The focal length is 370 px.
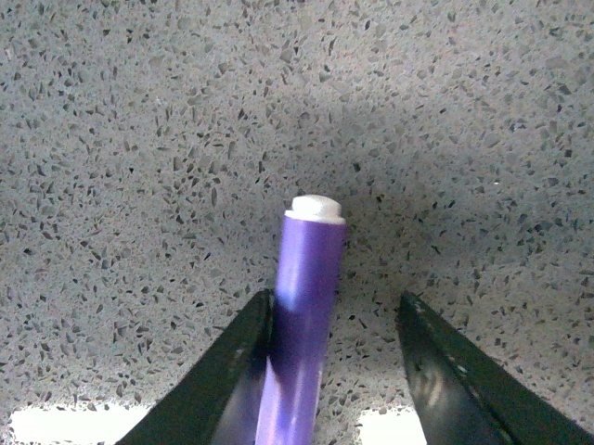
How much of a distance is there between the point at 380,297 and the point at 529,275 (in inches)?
1.61

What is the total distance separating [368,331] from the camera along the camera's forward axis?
0.10 m

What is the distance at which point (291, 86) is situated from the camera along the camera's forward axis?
3.94 inches

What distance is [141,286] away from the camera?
0.345ft

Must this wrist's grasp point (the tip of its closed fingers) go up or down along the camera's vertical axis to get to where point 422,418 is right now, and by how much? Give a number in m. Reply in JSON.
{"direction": "down", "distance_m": 0.024}

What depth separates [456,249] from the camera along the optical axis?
0.10 meters

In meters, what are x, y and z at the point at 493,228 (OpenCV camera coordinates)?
(0.053, 0.000, 0.100)

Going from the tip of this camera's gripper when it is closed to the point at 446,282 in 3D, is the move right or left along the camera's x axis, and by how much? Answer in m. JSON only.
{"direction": "right", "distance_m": 0.032}

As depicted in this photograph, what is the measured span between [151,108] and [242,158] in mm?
29

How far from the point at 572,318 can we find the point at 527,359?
1.6 cm

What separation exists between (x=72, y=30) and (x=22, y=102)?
2.5 centimetres

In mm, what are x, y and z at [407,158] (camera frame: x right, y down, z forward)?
(30, -19, 100)

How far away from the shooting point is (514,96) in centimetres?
9.7

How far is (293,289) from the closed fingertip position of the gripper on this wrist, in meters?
0.02

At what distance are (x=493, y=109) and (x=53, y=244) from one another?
0.13 m

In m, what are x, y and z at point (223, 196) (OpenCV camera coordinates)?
(-0.020, -0.009, 0.103)

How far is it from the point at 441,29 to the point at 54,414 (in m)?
0.15

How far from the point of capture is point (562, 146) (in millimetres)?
98

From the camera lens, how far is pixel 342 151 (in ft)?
0.33

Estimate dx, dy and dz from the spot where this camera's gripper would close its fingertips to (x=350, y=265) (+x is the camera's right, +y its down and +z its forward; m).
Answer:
(0.006, -0.011, 0.001)

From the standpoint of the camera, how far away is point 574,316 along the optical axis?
0.10m

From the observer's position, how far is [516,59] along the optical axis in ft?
0.32
